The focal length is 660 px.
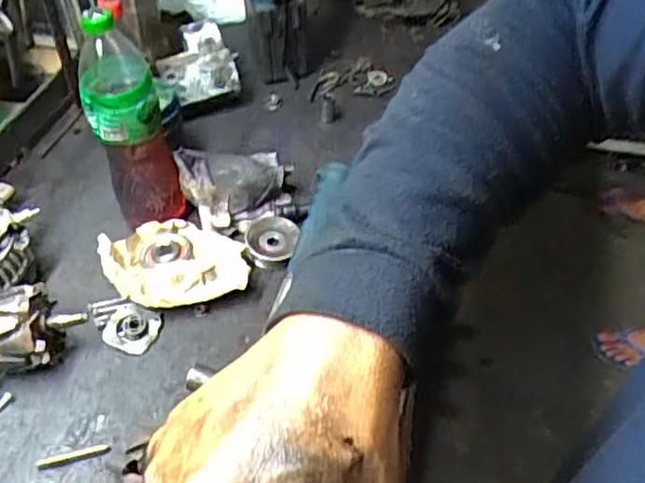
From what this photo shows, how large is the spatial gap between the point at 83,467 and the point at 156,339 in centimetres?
14.5

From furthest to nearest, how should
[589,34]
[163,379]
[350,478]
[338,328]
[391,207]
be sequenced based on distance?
[163,379] → [589,34] → [391,207] → [338,328] → [350,478]

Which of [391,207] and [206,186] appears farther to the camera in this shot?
[206,186]

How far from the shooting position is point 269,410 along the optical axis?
227 millimetres

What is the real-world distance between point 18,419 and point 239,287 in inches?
10.07

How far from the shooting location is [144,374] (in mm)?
650

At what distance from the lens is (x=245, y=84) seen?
96.9 cm

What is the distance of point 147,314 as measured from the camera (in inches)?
26.69

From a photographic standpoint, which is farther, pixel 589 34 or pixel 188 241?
pixel 188 241

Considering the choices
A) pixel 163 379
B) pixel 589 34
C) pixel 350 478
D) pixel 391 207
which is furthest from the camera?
pixel 163 379

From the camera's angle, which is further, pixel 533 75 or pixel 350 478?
pixel 533 75

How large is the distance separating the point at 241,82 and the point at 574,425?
3.377 feet

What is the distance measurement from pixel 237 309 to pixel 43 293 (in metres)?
0.203

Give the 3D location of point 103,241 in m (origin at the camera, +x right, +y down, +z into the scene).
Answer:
(-0.236, 0.001, 0.690)

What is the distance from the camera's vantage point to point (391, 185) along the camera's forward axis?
0.290m

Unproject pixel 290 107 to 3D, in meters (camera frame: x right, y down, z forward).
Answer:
(-0.050, -0.209, 1.023)

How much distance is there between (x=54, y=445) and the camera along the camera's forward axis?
601 mm

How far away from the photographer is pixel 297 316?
0.257 meters

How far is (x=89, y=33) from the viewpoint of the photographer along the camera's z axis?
588 mm

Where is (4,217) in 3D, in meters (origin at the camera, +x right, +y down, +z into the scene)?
(-0.332, -0.025, 0.661)

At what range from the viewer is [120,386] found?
25.11 inches

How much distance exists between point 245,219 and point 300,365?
1.851 feet

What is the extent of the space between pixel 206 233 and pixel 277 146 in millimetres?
202
